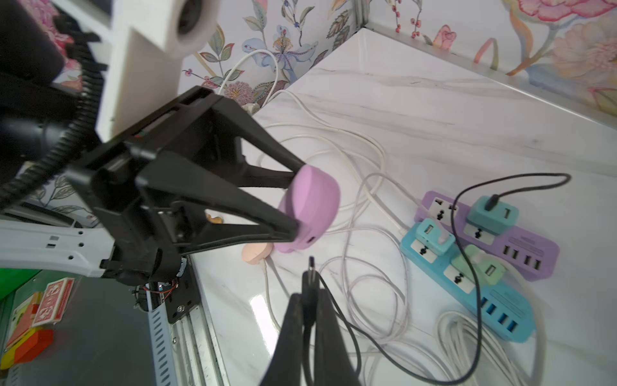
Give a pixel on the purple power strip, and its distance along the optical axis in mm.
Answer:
(520, 240), 281 mm

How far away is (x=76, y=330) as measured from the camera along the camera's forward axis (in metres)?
0.486

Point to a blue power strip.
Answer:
(501, 317)

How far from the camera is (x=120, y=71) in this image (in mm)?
88

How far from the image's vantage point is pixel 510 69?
43.6 cm

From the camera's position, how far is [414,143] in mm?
425

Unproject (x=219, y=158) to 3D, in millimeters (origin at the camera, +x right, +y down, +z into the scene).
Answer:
(-61, -18, 161)

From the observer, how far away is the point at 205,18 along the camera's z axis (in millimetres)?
95

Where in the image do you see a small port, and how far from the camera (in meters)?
[311, 240], 0.127 meters

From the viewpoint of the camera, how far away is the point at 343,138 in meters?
0.486

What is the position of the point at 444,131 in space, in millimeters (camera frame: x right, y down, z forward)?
(277, -97, 416)

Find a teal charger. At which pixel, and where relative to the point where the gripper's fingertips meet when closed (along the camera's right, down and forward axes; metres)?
[492,214], offset (0.236, -0.017, 0.172)

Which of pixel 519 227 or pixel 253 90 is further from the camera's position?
pixel 253 90

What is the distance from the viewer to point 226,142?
0.488 feet

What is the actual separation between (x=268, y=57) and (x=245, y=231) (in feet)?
2.049

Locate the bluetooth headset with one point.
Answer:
(311, 207)

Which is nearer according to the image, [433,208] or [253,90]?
[433,208]

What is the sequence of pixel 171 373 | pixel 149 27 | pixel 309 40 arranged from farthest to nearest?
pixel 309 40 > pixel 171 373 > pixel 149 27

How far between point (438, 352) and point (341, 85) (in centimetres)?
53.4

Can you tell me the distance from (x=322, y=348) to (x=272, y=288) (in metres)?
0.350

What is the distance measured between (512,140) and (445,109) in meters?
0.120

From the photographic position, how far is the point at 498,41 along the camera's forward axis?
16.74 inches
